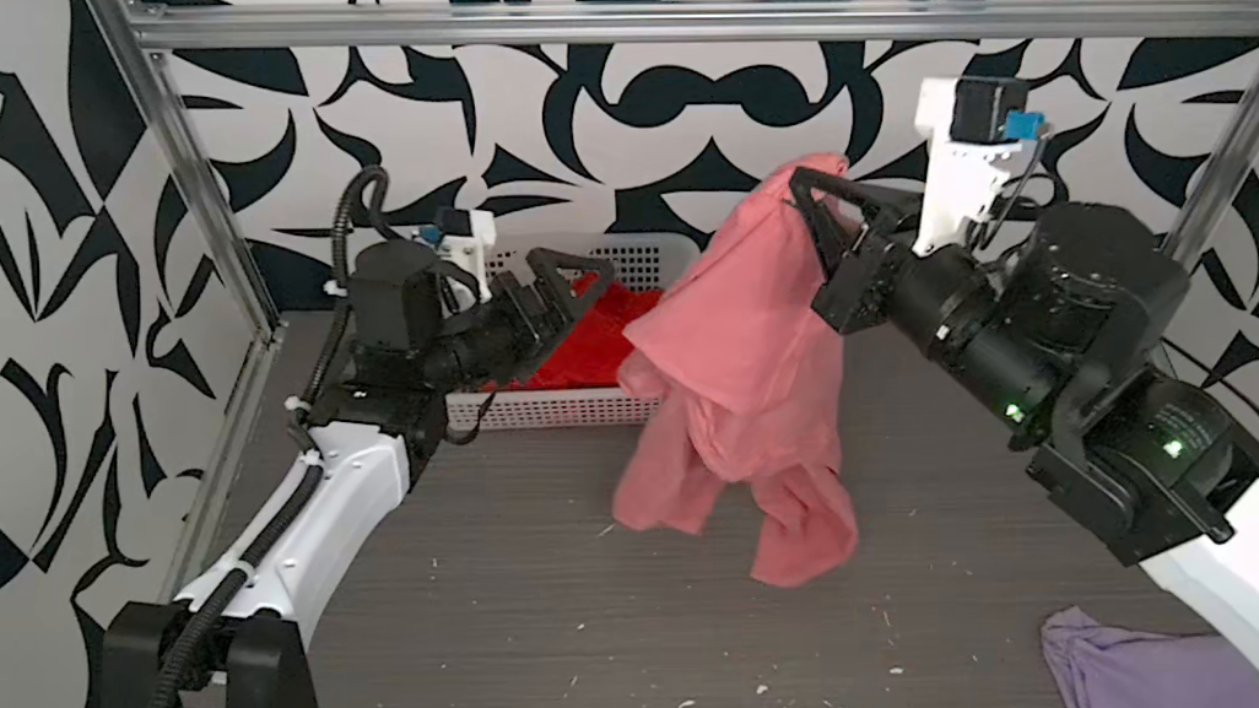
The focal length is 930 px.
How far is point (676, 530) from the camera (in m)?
1.01
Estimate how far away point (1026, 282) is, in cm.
43.4
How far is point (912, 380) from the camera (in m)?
1.20
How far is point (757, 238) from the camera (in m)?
0.60
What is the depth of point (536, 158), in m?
1.10
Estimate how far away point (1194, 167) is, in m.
1.11
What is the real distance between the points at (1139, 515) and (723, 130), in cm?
75.8
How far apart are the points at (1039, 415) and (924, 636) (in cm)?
53.4
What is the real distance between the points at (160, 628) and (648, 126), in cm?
78.1
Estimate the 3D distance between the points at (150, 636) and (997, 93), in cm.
49.4
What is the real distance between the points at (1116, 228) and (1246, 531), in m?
0.15
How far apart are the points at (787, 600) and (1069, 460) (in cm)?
55.8
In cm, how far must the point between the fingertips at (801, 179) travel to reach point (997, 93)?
14.0
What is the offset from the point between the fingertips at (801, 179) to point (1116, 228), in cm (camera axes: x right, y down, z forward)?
11.8, 6.0, -15.5
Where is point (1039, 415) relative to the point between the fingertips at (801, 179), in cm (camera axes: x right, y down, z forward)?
10.7, 14.4, -9.7
